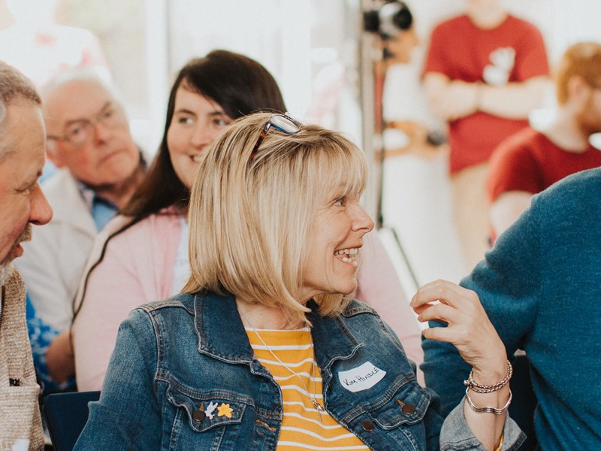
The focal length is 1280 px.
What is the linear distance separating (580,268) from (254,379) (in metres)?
0.58

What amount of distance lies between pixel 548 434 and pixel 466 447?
0.94 feet

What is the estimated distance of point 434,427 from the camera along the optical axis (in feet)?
6.94

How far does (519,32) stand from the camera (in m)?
6.02

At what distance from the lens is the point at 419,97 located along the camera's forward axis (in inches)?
245

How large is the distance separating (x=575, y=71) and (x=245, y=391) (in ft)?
9.46

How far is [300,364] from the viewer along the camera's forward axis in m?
2.07

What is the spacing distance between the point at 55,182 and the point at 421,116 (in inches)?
116

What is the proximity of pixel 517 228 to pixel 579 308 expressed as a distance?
7.0 inches

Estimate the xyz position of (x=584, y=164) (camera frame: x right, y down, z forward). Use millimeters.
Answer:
(999, -213, 4505)

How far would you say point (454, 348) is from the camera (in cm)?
217

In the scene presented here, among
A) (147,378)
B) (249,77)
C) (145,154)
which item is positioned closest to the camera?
(147,378)

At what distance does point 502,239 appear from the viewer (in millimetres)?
2216

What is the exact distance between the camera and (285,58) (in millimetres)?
6307

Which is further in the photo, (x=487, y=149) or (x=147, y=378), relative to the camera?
(x=487, y=149)

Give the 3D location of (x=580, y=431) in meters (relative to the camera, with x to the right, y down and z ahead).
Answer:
(0.47, 0.35, 2.15)

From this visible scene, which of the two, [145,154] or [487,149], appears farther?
[487,149]

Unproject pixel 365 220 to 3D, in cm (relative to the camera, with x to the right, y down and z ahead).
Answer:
(11, -1, 208)

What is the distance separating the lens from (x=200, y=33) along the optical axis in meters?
6.38

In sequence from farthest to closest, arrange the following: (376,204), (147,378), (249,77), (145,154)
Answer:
(376,204)
(145,154)
(249,77)
(147,378)

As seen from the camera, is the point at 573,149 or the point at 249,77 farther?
the point at 573,149

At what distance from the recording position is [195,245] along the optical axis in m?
2.10

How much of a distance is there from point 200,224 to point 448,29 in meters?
4.14
